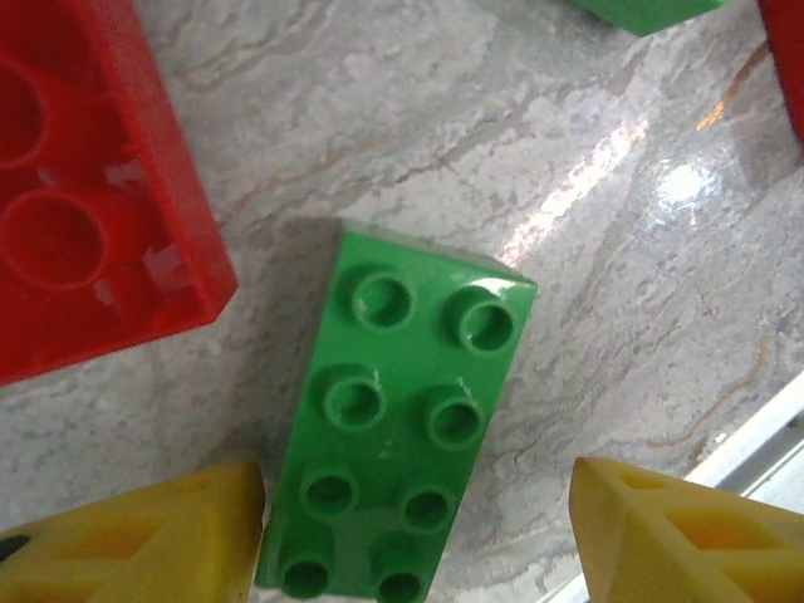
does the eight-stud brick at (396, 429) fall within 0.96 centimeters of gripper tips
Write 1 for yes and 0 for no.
0
